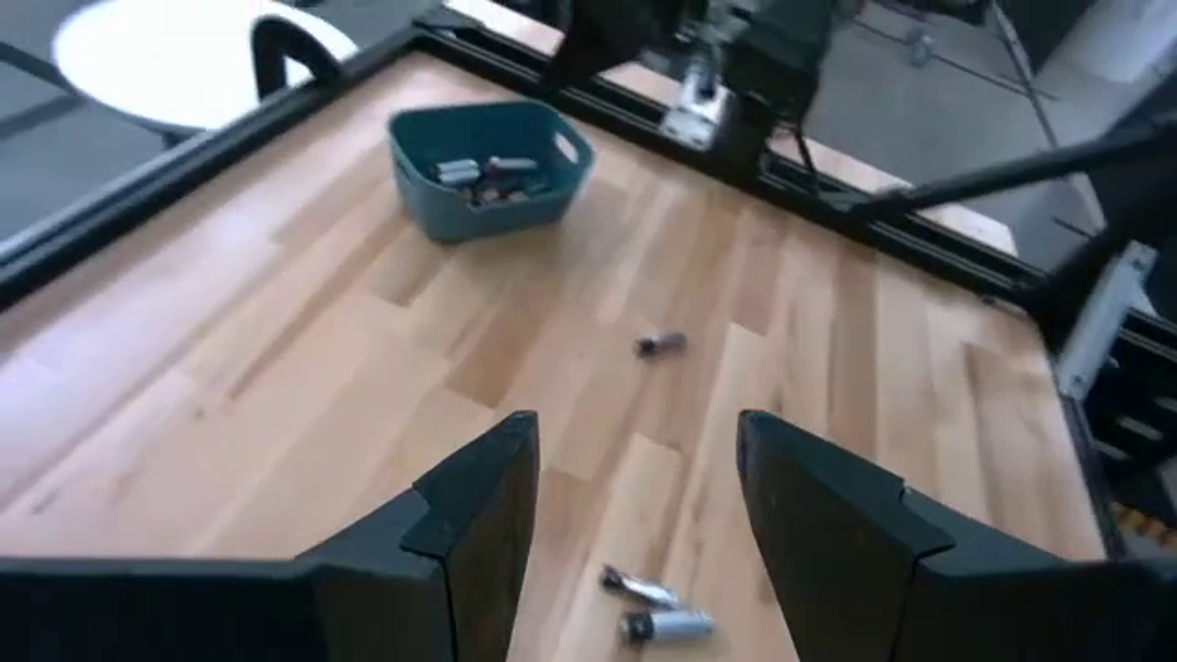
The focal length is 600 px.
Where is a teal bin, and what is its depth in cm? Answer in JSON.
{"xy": [517, 129], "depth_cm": 53.5}
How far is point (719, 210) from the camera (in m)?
0.599
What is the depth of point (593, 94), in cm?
66.6
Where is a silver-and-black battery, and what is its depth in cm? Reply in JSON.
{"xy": [648, 626], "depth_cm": 31.5}
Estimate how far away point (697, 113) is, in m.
0.673
